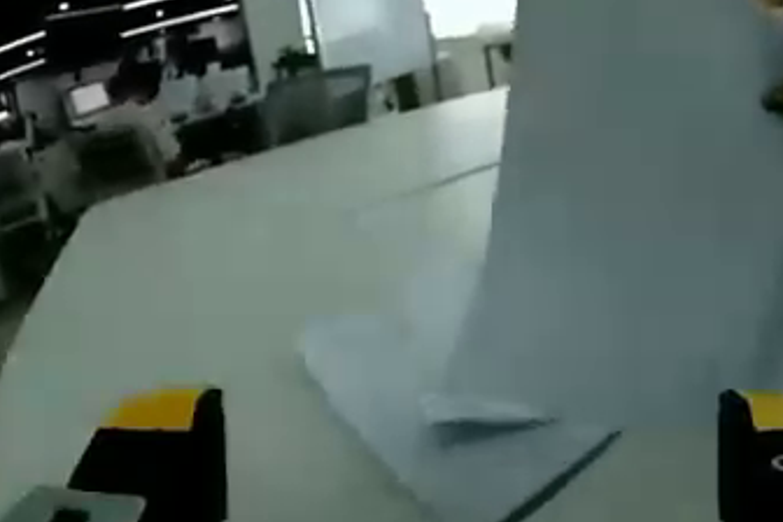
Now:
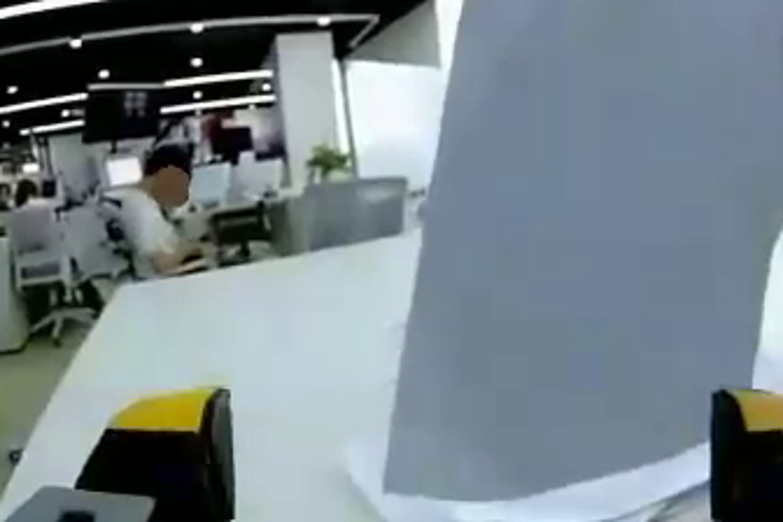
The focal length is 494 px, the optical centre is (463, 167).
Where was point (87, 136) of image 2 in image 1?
[51, 70]
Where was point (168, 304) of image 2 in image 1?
[133, 221]
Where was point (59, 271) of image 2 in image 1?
[36, 211]
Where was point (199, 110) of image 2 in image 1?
[162, 29]
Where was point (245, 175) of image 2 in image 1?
[212, 85]
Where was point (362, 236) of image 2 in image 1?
[327, 127]
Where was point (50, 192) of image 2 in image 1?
[19, 133]
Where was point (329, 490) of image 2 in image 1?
[287, 393]
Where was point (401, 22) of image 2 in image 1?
out of view
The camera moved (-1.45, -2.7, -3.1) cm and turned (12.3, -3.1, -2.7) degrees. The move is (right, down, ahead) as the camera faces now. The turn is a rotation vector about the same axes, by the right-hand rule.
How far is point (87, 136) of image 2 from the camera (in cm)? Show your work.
Match in image 1: (51, 70)
Lens distortion: too large to triangulate
Depth by eye ≈ 226.3 cm
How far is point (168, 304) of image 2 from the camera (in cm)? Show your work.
Match in image 1: (133, 221)
Lens distortion: too large to triangulate
Depth by eye ≈ 78.1 cm
